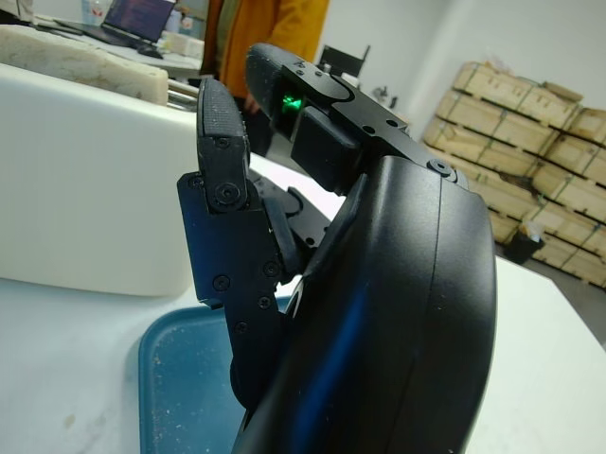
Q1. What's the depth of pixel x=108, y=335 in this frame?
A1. 8.6 inches

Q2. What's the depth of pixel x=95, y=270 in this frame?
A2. 8.8 inches

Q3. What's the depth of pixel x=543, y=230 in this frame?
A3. 109.3 inches

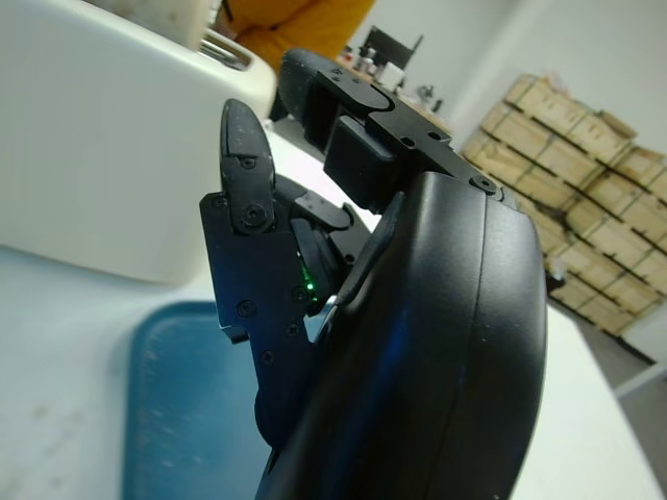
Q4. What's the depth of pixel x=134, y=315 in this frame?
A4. 8.7 inches

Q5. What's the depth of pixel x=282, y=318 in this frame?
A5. 2.9 inches

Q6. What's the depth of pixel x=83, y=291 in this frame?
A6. 8.5 inches

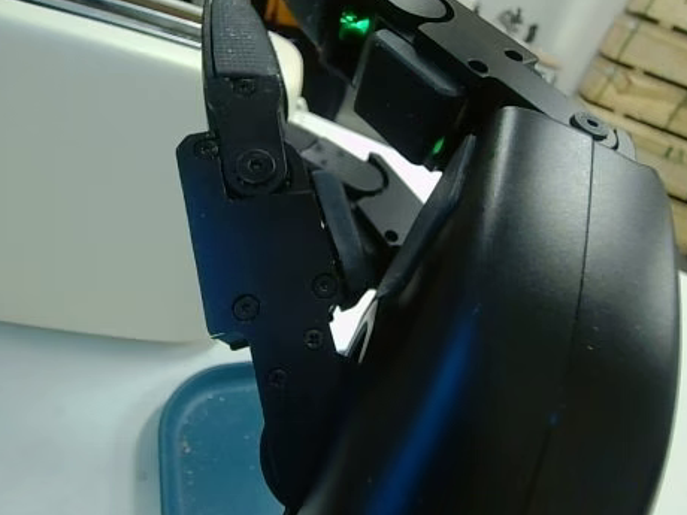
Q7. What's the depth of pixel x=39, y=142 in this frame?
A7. 7.1 inches

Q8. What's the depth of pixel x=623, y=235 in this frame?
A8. 2.5 inches

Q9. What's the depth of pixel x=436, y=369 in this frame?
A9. 2.2 inches

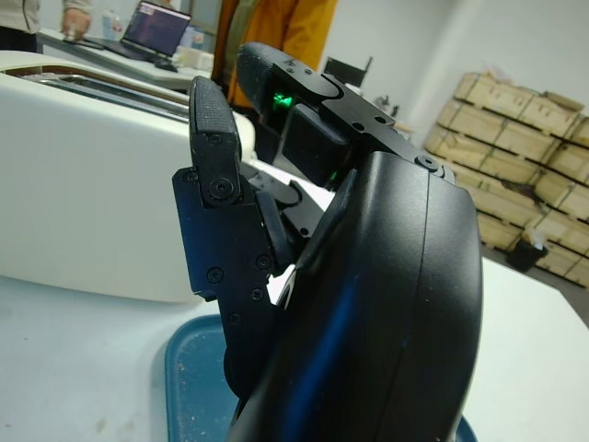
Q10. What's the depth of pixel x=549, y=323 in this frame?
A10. 15.9 inches

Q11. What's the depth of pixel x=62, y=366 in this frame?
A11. 7.3 inches

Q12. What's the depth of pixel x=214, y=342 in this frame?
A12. 9.0 inches

